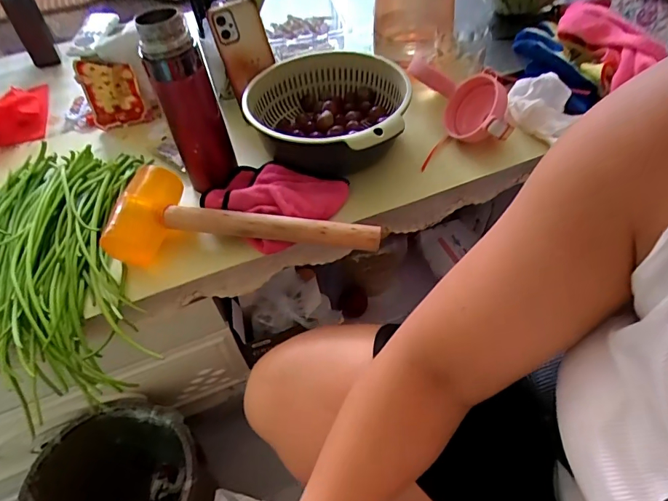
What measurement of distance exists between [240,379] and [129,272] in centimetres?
32.5

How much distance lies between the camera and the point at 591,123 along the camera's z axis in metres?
0.252

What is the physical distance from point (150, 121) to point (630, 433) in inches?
29.03

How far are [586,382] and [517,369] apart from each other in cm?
4.5

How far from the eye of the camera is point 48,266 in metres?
0.502

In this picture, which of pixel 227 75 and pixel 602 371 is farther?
pixel 227 75

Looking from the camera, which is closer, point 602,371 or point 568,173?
point 568,173

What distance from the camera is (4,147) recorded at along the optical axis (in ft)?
2.335

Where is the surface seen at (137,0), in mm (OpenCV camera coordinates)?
(-575, -733, 1269)

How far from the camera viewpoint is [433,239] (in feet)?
2.924

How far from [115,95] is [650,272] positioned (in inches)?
28.74

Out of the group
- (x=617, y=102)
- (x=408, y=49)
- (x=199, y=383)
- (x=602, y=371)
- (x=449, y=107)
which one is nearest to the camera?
(x=617, y=102)

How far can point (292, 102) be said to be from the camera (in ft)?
2.292

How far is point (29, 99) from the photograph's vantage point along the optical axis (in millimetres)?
736

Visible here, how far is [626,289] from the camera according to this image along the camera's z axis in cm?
26.0

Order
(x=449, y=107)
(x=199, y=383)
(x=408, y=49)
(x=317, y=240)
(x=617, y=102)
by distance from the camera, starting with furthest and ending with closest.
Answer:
(x=408, y=49), (x=199, y=383), (x=449, y=107), (x=317, y=240), (x=617, y=102)

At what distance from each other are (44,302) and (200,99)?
28.8 cm

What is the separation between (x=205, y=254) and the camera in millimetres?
521

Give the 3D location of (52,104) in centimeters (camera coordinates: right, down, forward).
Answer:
(-54.6, -28.3, 83.5)

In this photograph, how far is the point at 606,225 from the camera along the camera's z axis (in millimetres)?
240

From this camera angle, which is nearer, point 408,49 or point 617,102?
point 617,102

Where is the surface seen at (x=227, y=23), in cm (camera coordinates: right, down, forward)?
(-15.5, -32.9, 63.0)

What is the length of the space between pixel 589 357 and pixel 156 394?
24.74 inches
